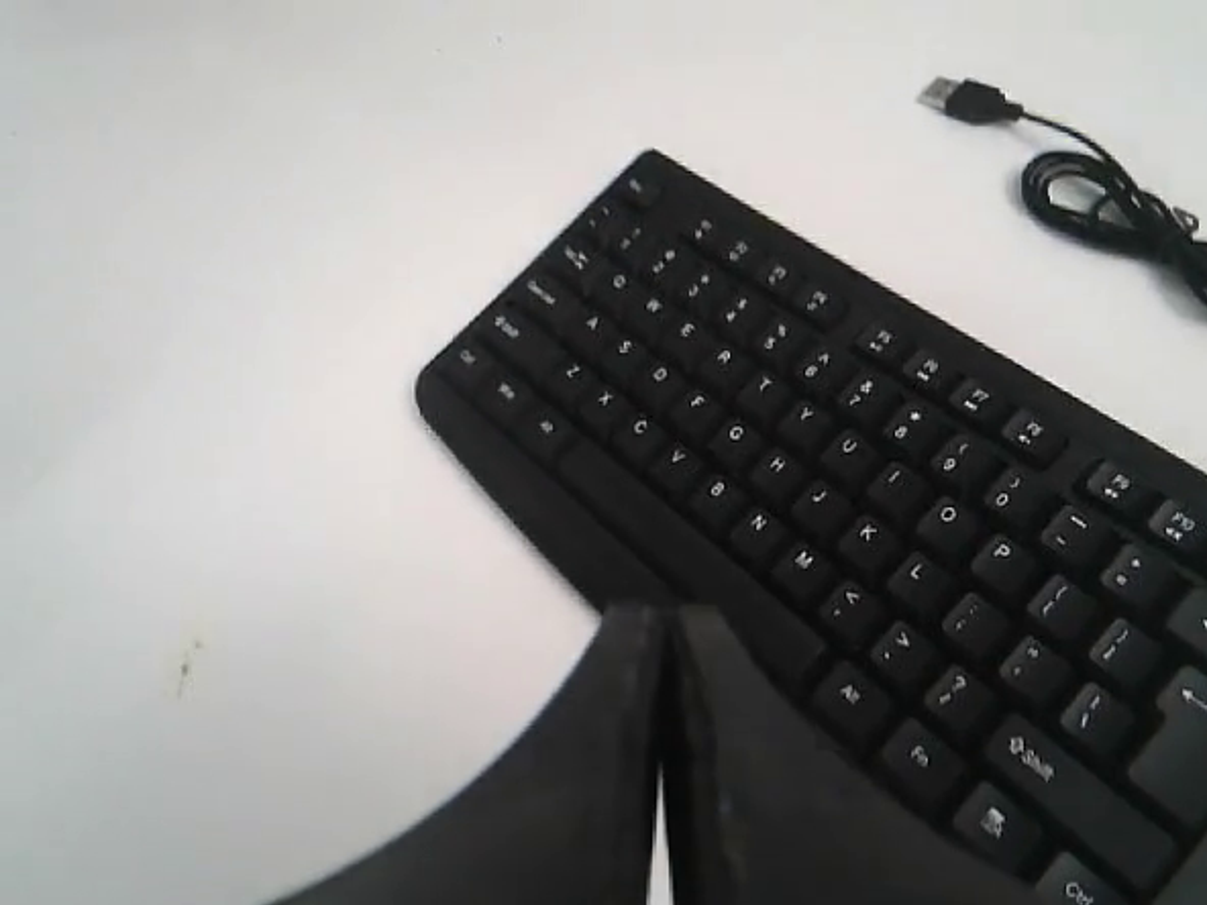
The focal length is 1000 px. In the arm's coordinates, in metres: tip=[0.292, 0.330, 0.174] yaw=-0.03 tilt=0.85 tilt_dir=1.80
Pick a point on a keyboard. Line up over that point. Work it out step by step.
Keyboard: pixel (1030, 616)
Spot straight below the gripper: (836, 859)
Offset right in the picture ≈ 0.060 m
Offset up in the picture ≈ 0.061 m
Picture right, in the arm's axes = (cos(yaw), sin(yaw)) = (cos(-0.03), sin(-0.03)) = (1.000, -0.030)
Picture up, in the arm's axes = (-sin(yaw), cos(yaw)) = (0.030, 1.000)
Move = offset right · picture right + offset up · picture up = 0.060 · (1.000, -0.030) + 0.061 · (0.030, 1.000) = (0.062, 0.059) m
Goal = tip + move = (0.292, 0.330) + (0.062, 0.059) = (0.354, 0.389) m
Distance to move = √(0.062² + 0.059²) = 0.086 m
Lined up to begin with (within 0.02 m)? 0.086 ≥ 0.02, so no
